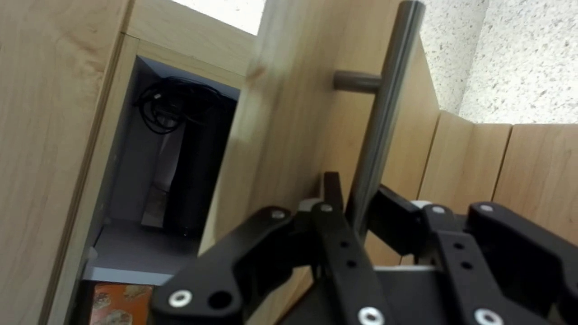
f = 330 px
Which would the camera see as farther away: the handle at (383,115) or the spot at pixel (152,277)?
spot at pixel (152,277)

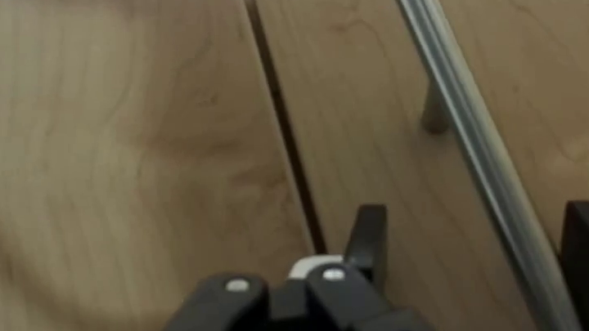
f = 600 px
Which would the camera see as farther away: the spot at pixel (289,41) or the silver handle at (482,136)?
spot at pixel (289,41)

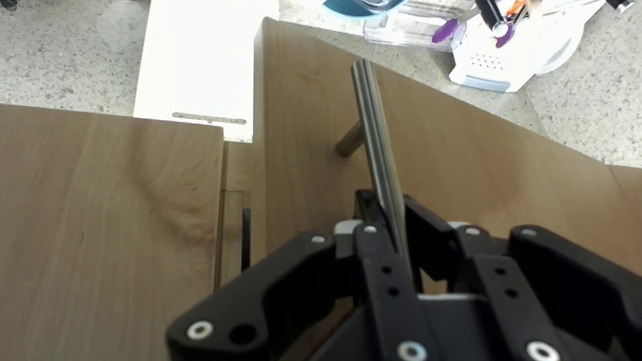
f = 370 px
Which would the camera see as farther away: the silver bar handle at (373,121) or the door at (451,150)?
door

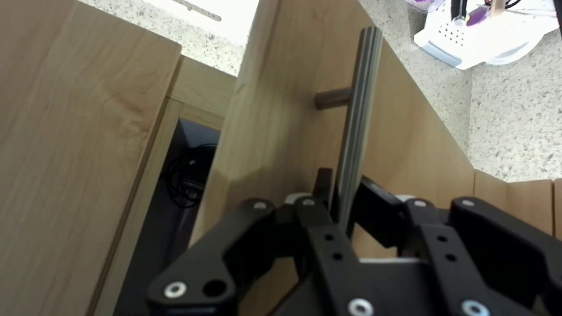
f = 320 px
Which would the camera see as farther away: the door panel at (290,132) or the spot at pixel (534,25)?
spot at pixel (534,25)

